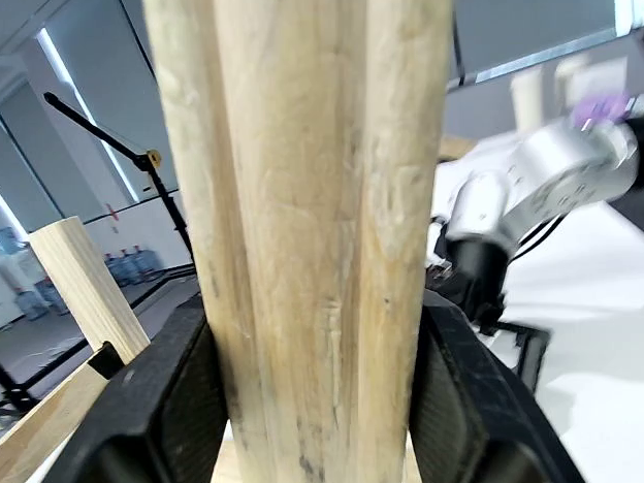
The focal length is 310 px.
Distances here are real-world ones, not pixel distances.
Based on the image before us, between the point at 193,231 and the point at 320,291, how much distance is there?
0.090 ft

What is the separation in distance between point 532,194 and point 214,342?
287 millimetres

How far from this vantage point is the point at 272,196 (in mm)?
61

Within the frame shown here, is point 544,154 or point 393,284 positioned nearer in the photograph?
point 393,284

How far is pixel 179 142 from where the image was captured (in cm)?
5.8

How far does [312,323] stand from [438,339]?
0.085 ft

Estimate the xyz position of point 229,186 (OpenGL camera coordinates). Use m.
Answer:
(-0.018, 0.010, -0.061)

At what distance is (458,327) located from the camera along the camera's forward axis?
0.206 ft

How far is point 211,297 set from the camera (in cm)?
6.5

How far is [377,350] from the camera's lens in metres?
0.064

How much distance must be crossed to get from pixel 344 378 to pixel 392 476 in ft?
0.094

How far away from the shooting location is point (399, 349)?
6.4 cm

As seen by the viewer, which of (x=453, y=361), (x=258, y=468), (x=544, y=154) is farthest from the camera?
(x=544, y=154)

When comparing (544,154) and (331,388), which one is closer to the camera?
(331,388)

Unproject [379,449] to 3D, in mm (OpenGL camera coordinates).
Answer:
(13, -46, -67)

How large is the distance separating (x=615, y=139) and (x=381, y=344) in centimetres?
31.2

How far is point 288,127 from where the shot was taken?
0.059 meters

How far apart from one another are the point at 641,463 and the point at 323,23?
0.289 meters

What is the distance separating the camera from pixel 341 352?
0.065 meters

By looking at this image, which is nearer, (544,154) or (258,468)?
(258,468)

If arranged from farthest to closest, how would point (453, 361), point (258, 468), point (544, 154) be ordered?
point (544, 154) > point (258, 468) > point (453, 361)

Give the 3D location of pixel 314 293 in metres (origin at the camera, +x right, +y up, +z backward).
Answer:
(-0.002, -0.011, -0.063)

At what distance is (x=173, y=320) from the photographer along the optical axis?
6.6 centimetres
